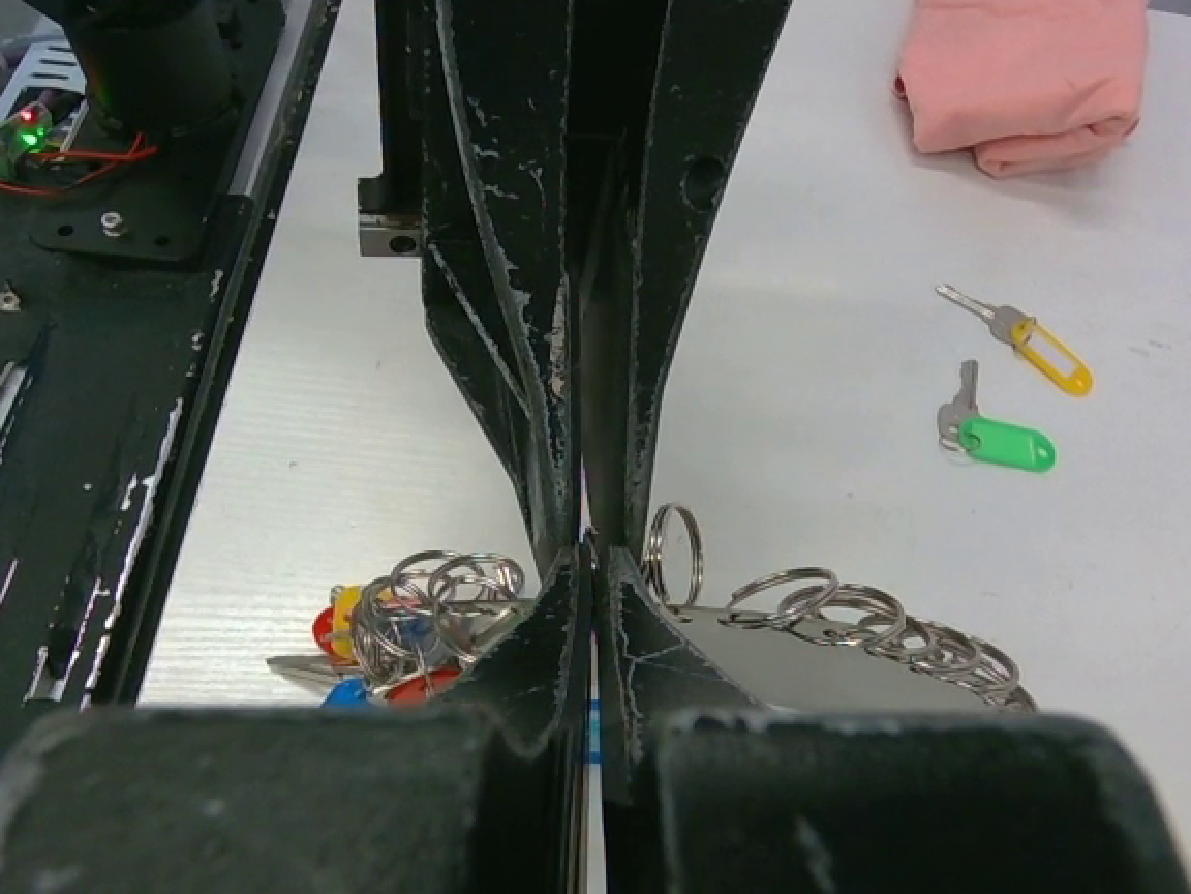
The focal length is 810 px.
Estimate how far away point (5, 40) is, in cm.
40.7
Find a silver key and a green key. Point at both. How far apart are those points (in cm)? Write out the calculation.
Silver key: at (1001, 317), depth ≈ 41.5 cm
Green key: at (991, 441), depth ≈ 37.1 cm
Difference in the image plane ≈ 7.1 cm
Depth difference = 41.5 - 37.1 = 4.4 cm
Distance = sqrt(difference in the image plane^2 + depth difference^2) = sqrt(7.1^2 + 4.4^2) = 8.4 cm
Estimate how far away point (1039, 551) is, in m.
0.351
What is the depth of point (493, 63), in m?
0.121
